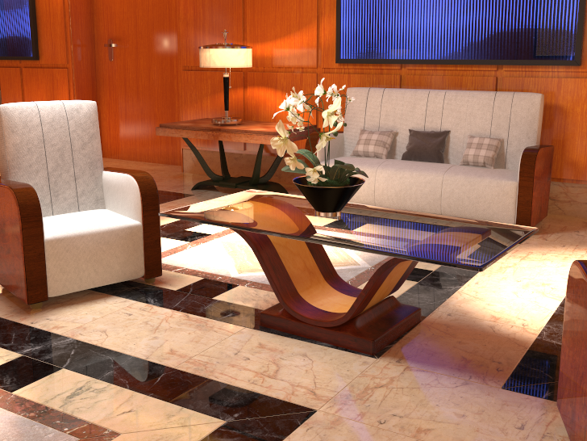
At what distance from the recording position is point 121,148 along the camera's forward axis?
825cm

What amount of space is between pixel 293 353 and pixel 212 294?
33.3 inches

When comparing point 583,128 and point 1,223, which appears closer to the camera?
point 1,223

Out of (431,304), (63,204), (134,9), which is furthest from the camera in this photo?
(134,9)

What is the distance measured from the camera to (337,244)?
2.81 meters

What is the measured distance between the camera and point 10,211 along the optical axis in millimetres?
3422

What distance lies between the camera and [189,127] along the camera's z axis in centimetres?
612

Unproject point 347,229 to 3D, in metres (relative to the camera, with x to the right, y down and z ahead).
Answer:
(0.23, 0.04, 3.03)

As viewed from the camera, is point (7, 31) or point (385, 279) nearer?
point (385, 279)

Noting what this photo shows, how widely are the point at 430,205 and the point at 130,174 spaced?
92.8 inches

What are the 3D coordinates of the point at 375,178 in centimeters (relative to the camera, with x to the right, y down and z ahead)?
(62, -32, 542)

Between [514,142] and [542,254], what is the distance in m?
1.12

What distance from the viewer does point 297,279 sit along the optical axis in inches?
131

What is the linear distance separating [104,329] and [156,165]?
4829 millimetres

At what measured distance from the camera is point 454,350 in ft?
9.92

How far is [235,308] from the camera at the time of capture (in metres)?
3.50

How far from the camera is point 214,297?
3.66m

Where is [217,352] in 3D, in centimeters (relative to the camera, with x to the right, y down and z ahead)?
(-32, 55, 300)

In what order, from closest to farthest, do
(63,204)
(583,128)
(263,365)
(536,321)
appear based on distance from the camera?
(263,365) → (536,321) → (63,204) → (583,128)

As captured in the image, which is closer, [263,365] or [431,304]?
[263,365]

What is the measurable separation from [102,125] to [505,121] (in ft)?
16.1

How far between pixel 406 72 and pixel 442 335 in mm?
3254

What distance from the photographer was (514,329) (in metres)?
3.25
